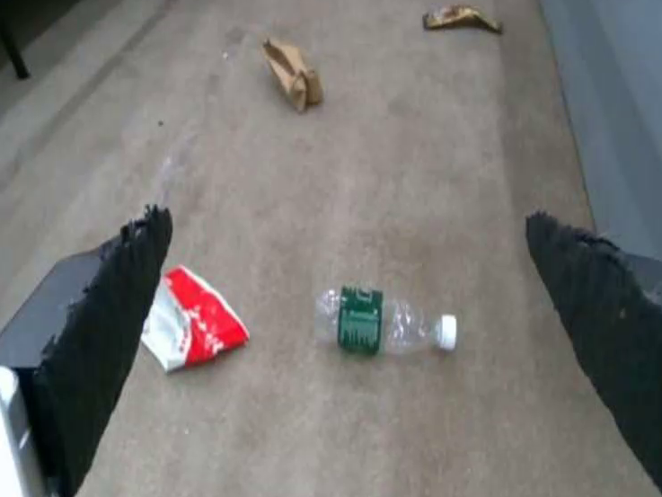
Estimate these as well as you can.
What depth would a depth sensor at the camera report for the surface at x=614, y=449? 50 centimetres
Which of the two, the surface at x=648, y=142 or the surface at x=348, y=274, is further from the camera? the surface at x=348, y=274
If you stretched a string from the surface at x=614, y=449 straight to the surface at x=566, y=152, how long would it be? 44 centimetres
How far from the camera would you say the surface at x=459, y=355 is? 58 centimetres
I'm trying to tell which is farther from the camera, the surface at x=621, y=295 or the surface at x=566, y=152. the surface at x=566, y=152
